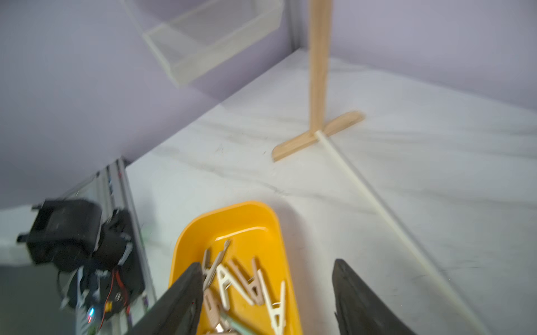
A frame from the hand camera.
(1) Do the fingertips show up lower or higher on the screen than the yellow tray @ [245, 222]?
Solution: lower
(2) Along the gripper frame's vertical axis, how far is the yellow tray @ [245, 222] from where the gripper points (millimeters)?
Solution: down: 145 millimeters
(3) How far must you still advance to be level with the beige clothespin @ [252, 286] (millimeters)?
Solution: 109 millimeters
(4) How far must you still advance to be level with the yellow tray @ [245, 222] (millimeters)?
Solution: 189 millimeters
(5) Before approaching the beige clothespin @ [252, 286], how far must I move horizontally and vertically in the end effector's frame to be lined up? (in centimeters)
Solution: left: 2.0 centimeters; down: 18.7 centimeters
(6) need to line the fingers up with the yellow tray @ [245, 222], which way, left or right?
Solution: left
